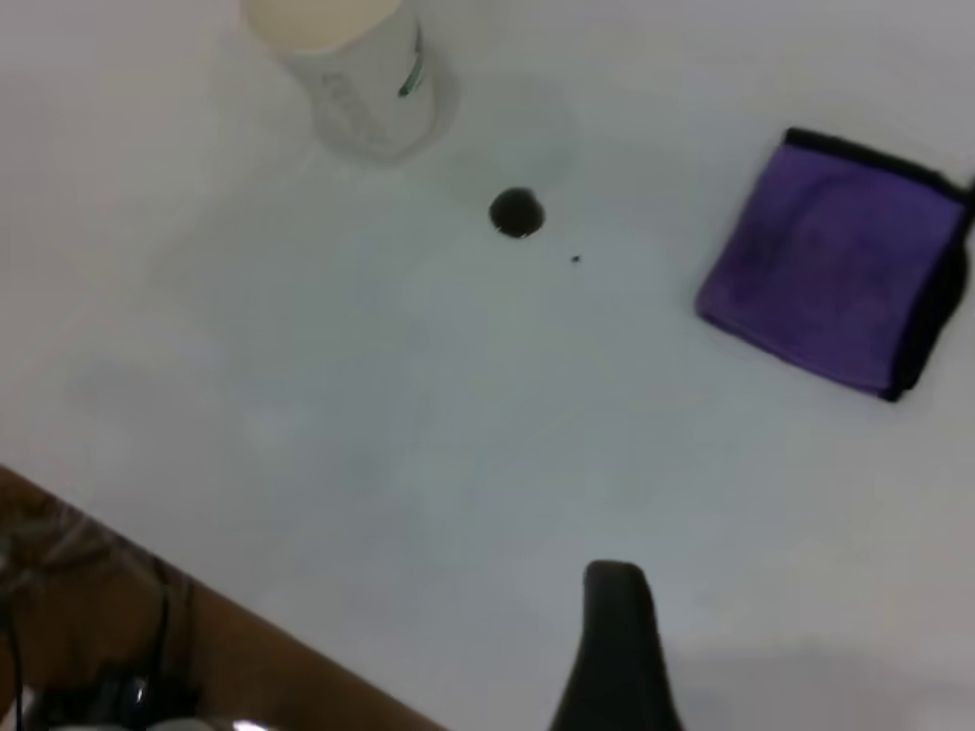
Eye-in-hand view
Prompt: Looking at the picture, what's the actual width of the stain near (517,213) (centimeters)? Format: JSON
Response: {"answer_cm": 3}

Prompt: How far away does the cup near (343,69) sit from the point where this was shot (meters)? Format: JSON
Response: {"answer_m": 0.45}

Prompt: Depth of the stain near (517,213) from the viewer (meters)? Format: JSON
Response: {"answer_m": 0.52}

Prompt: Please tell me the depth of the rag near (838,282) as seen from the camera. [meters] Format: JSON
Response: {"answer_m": 0.47}

